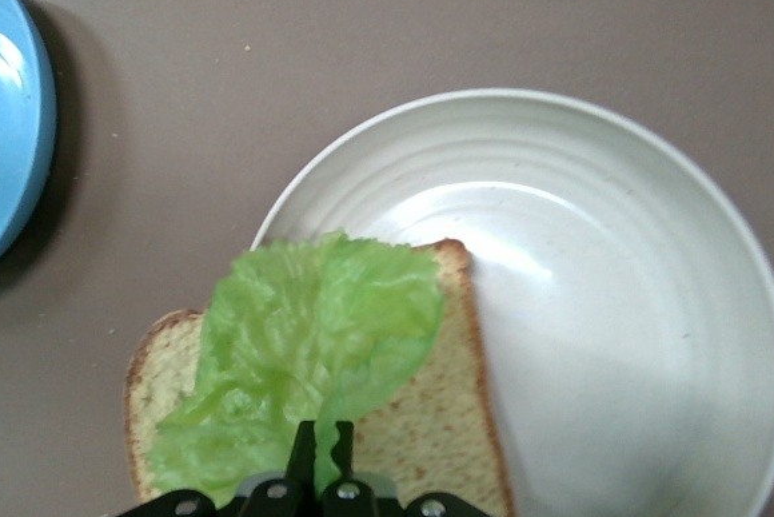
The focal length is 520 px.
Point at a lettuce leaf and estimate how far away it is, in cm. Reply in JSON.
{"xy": [311, 342], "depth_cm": 15.8}
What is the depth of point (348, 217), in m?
0.221
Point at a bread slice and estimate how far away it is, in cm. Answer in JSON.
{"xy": [445, 409], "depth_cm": 18.8}
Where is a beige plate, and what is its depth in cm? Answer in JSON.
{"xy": [626, 342], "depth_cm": 18.8}
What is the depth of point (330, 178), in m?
0.216
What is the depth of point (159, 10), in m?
0.273
